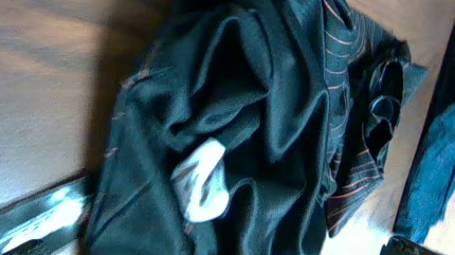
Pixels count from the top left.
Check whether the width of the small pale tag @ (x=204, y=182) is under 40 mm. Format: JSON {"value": true}
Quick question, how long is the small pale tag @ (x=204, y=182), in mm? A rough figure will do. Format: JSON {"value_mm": 34}
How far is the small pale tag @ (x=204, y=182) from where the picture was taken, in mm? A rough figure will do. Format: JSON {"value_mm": 158}
